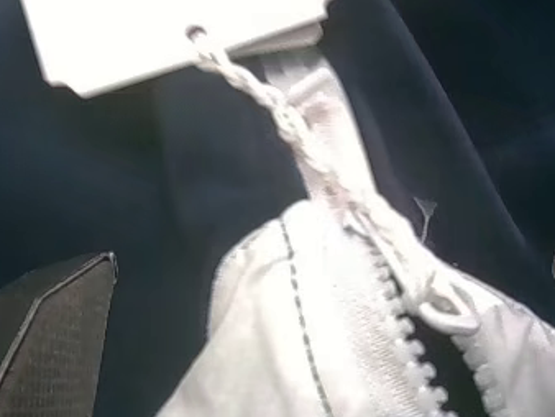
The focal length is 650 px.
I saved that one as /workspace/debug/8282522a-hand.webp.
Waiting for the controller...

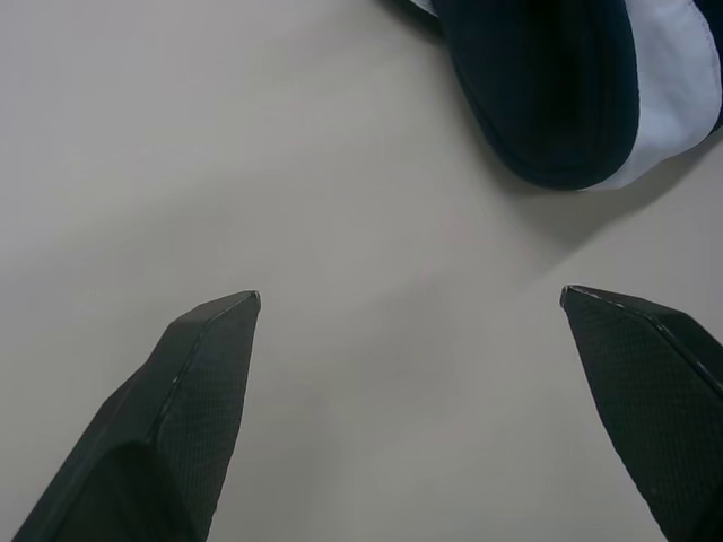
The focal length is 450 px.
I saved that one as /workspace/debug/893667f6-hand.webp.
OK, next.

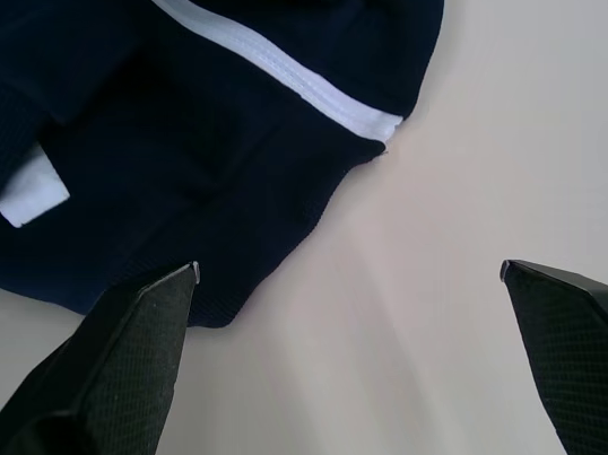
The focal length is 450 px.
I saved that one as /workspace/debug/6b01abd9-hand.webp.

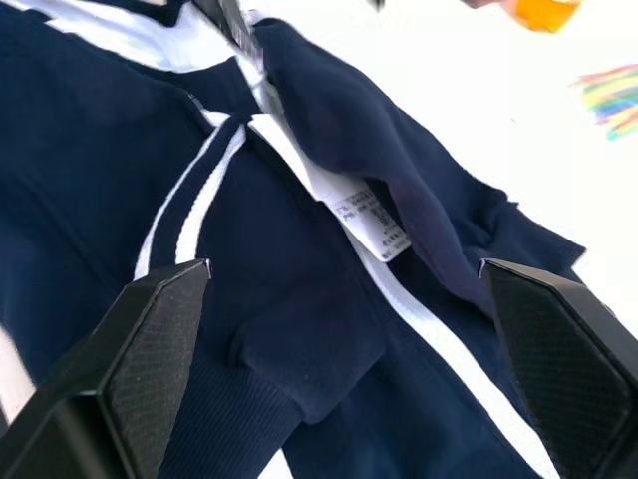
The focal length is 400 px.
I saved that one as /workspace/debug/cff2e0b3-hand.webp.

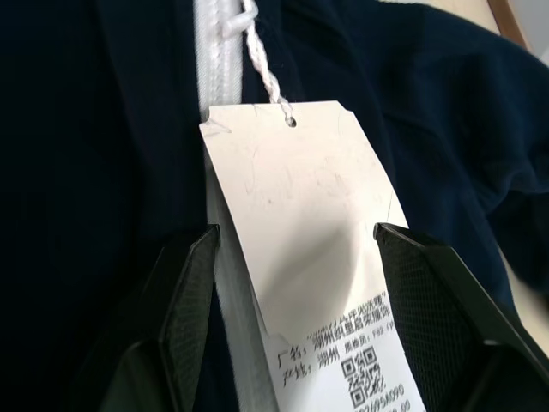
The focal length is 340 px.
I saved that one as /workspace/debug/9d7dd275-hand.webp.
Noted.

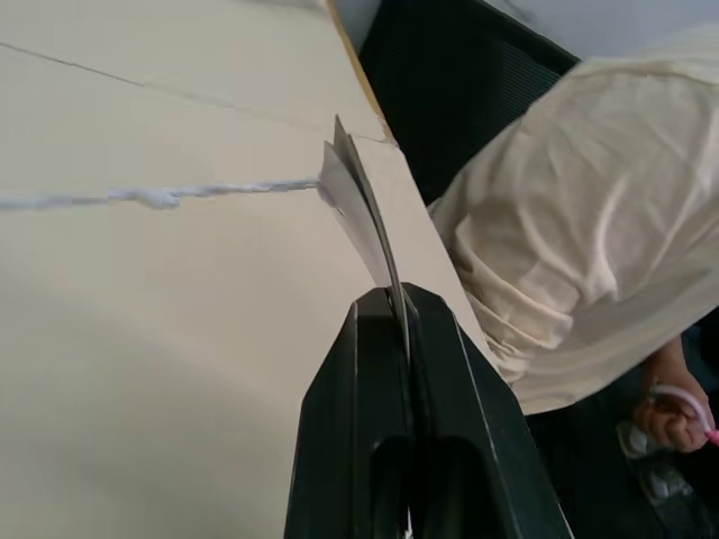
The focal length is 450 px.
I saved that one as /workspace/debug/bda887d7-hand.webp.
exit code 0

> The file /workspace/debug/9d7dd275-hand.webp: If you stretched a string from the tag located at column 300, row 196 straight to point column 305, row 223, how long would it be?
roughly 9 mm
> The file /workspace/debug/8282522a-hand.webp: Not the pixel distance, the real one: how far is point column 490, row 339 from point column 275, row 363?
roughly 37 mm
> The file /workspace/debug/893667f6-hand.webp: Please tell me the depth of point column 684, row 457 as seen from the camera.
roughly 64 mm
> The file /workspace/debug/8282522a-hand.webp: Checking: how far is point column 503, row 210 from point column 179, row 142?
roughly 69 mm
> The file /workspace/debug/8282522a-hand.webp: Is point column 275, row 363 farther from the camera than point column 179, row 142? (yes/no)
no
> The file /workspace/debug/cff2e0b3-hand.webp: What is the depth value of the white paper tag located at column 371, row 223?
roughly 220 mm
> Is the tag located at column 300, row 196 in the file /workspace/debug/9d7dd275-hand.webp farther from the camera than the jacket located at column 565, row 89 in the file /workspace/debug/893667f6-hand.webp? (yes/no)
no
